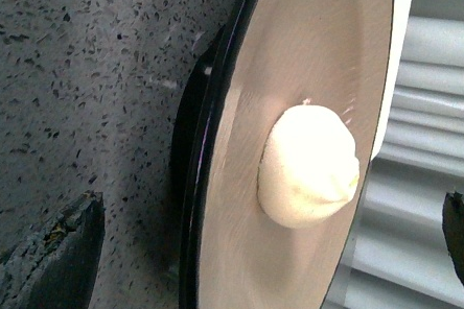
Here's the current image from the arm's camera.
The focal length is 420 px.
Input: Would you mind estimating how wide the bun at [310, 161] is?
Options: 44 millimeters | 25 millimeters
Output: 44 millimeters
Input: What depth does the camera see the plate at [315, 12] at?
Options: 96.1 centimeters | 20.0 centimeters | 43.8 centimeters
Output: 20.0 centimeters
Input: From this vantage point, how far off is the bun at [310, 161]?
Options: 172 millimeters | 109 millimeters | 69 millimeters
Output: 172 millimeters
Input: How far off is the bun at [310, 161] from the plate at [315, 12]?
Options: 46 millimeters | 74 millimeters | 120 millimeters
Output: 74 millimeters
